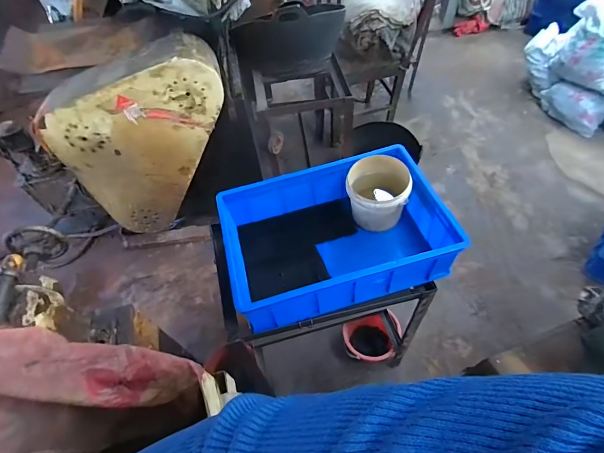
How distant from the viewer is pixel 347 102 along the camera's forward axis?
1.28 meters

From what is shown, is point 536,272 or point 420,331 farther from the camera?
point 536,272

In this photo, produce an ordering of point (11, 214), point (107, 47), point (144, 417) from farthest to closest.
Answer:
point (11, 214)
point (107, 47)
point (144, 417)

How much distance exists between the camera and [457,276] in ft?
5.26

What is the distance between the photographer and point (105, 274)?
1.74 m

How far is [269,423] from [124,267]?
1.78 metres

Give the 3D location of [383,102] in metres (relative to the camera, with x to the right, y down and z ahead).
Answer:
(0.540, -0.823, 2.249)

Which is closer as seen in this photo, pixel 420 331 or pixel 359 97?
pixel 420 331

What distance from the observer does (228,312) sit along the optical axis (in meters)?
0.80

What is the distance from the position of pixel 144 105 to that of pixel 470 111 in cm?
189.1

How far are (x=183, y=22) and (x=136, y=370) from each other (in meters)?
0.98

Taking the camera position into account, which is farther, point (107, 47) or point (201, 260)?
point (201, 260)

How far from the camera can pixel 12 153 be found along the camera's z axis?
1.59 m

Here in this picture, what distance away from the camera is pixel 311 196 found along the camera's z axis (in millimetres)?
965

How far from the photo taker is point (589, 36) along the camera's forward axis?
190.6 centimetres

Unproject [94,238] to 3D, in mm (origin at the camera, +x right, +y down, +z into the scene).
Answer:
(-1054, 62, 1724)

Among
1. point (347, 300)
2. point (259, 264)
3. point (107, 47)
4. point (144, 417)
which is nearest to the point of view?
point (144, 417)

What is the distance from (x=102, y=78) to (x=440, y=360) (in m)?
1.56

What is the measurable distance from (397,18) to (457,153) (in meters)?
0.81

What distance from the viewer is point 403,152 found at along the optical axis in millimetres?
894

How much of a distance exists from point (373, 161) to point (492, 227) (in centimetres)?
110.7

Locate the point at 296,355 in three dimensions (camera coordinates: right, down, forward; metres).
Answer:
(-0.023, 0.530, 1.397)

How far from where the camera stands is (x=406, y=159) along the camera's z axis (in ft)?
2.87
